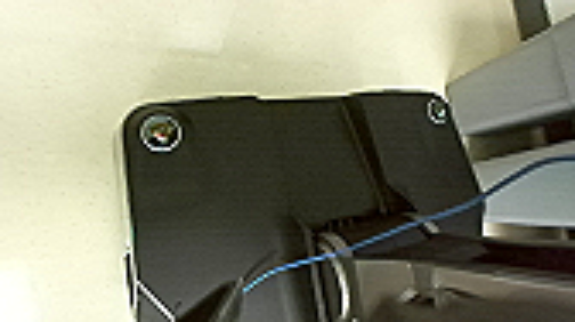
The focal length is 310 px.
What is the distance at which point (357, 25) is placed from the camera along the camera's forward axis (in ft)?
3.29

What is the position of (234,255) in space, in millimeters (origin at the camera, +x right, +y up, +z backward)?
(-73, -129, -427)

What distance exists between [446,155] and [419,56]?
59.5 cm

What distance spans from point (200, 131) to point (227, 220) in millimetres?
138

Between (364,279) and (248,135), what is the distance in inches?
10.38

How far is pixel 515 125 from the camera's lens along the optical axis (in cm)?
93.7

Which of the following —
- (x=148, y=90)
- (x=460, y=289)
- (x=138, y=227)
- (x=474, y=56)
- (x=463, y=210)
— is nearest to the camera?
(x=460, y=289)

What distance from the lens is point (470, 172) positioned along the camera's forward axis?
0.64 meters

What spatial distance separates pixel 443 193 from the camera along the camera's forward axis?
0.59 m

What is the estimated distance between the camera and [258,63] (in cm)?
85.3

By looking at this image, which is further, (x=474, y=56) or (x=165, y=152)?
(x=474, y=56)

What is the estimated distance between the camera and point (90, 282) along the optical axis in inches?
24.12

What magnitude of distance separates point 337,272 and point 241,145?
22.8cm

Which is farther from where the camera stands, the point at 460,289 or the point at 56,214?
the point at 56,214

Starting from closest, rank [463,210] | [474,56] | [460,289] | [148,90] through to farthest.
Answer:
[460,289] < [463,210] < [148,90] < [474,56]

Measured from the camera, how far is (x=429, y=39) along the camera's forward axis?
1.12 meters

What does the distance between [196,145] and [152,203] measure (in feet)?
0.33

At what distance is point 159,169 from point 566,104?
997mm

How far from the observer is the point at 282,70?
87.7cm

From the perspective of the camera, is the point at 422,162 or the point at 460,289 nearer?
the point at 460,289

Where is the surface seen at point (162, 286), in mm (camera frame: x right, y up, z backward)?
(-161, -161, -399)

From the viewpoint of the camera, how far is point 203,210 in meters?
0.44

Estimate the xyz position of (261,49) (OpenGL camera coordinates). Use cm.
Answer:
(-7.1, 31.1, -86.6)
